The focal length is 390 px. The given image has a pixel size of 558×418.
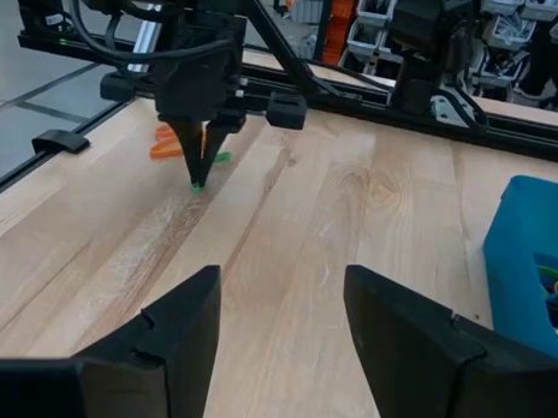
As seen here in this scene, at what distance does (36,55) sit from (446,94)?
3.154m

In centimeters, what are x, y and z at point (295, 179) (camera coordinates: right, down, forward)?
(1.6, -3.1, 41.9)

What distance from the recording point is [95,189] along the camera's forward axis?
1.190 feet

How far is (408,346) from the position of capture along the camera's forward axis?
7.5 cm

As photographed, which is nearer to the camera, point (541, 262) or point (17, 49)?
point (541, 262)

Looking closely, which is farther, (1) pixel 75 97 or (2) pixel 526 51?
(1) pixel 75 97

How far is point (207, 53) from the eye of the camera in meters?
0.284

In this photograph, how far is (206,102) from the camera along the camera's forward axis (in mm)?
288

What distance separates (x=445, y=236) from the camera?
1.241 ft

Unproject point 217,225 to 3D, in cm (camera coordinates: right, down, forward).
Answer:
(-5.6, 1.5, 34.7)

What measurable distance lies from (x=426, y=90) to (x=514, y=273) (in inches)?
12.01

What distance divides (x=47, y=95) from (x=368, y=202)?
2.509 metres

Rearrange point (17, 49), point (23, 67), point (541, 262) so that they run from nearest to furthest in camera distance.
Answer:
point (541, 262)
point (23, 67)
point (17, 49)

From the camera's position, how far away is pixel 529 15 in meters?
1.685

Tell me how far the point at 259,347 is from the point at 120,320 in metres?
0.097

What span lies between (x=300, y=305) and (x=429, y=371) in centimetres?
22.7

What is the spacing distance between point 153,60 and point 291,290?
0.201 metres

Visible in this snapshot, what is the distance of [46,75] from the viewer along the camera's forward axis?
2509 mm

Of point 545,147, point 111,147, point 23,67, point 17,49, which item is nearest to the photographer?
point 111,147

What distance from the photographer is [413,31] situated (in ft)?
1.525

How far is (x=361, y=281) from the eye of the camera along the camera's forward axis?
3.78 inches

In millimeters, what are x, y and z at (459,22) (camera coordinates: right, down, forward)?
(201, -210, 457)

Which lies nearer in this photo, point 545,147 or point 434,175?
point 434,175
